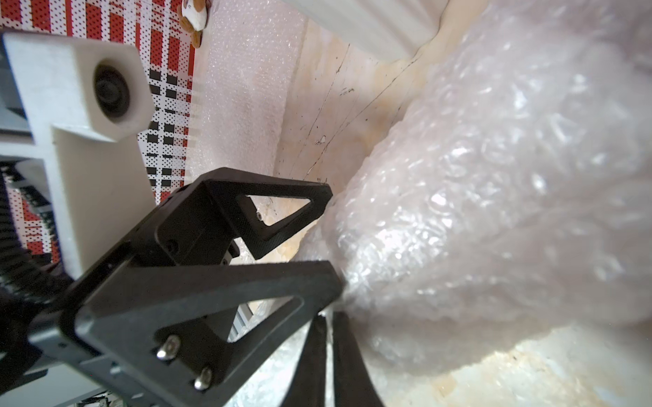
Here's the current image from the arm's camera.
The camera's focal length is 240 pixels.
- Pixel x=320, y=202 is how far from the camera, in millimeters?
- approximately 161 millimeters
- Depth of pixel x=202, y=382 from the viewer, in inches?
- approximately 3.8 inches
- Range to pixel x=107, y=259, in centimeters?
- approximately 9.8 centimeters
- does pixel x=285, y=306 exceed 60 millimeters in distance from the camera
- yes
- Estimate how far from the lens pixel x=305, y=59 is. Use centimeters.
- approximately 24.1 centimeters
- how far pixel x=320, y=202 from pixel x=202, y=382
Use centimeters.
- approximately 10.5 centimeters
